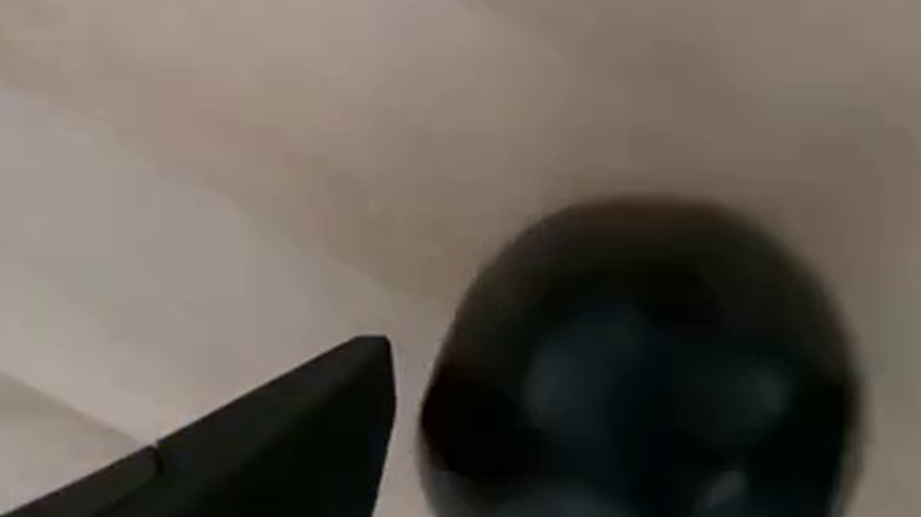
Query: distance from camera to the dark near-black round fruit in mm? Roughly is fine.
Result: roughly 96 mm
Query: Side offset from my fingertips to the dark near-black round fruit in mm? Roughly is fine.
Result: 5 mm to the left
